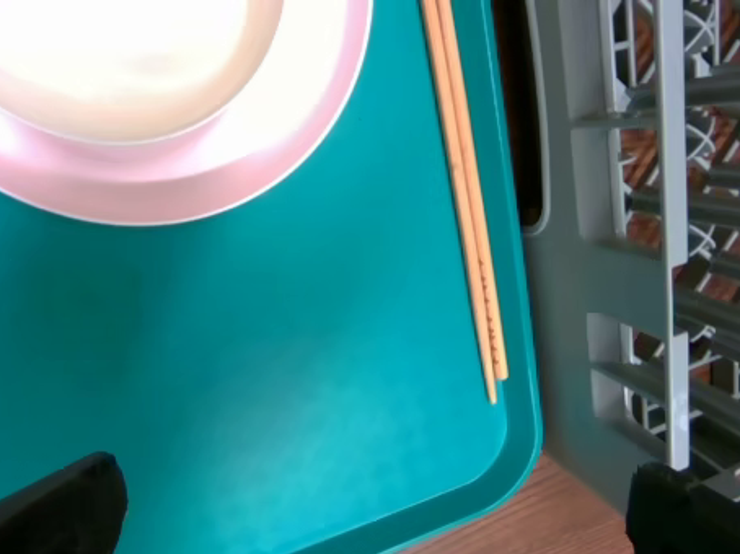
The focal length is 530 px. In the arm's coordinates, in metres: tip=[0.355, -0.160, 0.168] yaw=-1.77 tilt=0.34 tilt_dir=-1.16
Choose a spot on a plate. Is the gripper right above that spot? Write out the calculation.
Plate: at (168, 181)
Going straight down, the gripper lands at: (275, 274)
Error right in the image ~ -0.044 m
Error up in the image ~ 0.045 m
Image right, in the arm's axes = (cos(yaw), sin(yaw)) = (cos(-1.77), sin(-1.77)) = (-0.198, -0.980)
Image up, in the arm's axes = (-sin(yaw), cos(yaw)) = (0.980, -0.198)
Move = error right * image right + error up * image up = -0.044 * (-0.198, -0.980) + 0.045 * (0.980, -0.198) = (0.053, 0.034) m
New position = tip + move = (0.355, -0.160) + (0.053, 0.034) = (0.408, -0.126) m
Distance to move = sqrt(0.053**2 + 0.034**2) = 0.063 m
Lined up (within 0.02 m)? 0.063 >= 0.02, so no
